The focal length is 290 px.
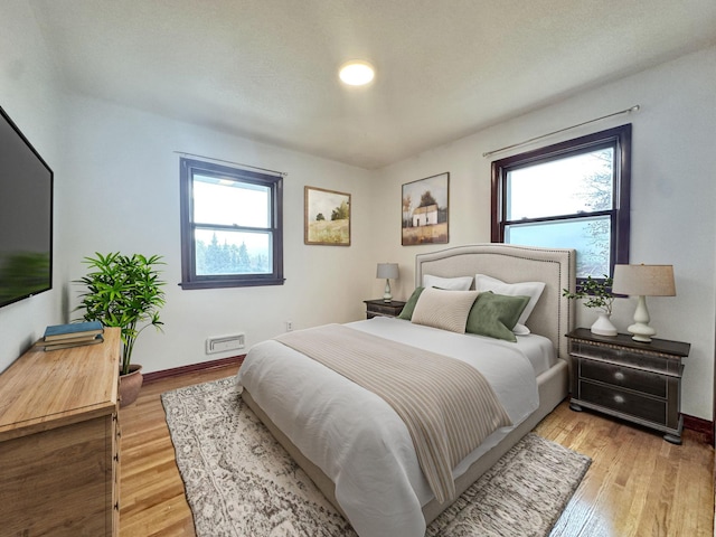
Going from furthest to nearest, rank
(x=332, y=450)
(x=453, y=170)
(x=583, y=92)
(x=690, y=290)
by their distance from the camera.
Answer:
(x=453, y=170)
(x=583, y=92)
(x=690, y=290)
(x=332, y=450)

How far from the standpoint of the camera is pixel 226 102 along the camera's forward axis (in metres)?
2.65

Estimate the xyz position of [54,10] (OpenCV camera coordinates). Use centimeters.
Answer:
(-173, -147, 168)

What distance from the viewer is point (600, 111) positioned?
2457 millimetres

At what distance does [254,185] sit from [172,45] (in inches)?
67.5

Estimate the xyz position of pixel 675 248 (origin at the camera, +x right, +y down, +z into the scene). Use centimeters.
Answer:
(230, -14, 214)

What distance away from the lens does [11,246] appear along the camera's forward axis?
4.05 ft

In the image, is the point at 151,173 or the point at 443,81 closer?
the point at 443,81

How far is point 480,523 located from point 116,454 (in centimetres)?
166

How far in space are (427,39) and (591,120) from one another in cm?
166

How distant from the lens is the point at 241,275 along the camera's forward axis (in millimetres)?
3498

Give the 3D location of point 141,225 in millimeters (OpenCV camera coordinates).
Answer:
(-2105, -419, 2863)

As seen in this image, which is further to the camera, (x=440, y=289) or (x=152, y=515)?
(x=440, y=289)

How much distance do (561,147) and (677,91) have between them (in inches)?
29.3

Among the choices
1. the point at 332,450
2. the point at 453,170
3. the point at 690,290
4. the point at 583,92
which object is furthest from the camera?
the point at 453,170

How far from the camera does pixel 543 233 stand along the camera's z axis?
2908 millimetres

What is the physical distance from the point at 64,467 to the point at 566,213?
3560 mm

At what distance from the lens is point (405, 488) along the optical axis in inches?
44.1

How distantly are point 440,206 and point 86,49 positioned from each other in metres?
3.43

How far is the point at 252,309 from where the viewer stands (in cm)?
353

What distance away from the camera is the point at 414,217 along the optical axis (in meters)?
4.04

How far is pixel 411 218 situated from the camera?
13.4 feet

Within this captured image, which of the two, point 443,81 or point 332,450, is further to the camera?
point 443,81
